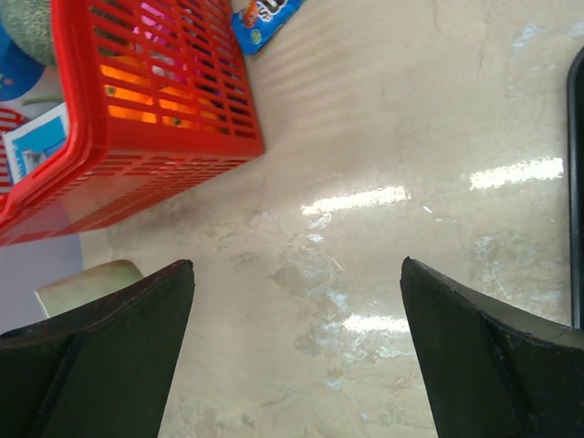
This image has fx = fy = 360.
(1) does the point at (30,80) sit closer to the lens than the point at (568,205) does
Solution: No
(2) Calculate the distance from the point at (535,211) to the point at (432,93).
Solution: 13.8 cm
(3) Please compute the straight-line distance between the point at (252,259) and the point at (568,205).
Solution: 33.7 cm
(4) Please give distance of the point at (328,338) from the point at (480,15).
Solution: 35.1 cm
